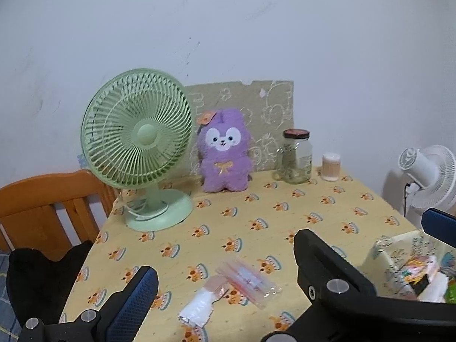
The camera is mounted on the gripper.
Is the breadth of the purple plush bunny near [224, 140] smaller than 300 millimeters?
yes
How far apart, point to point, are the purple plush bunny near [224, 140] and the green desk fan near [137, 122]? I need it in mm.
270
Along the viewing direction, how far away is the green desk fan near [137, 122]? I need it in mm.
328
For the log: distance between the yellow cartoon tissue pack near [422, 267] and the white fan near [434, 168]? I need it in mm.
653
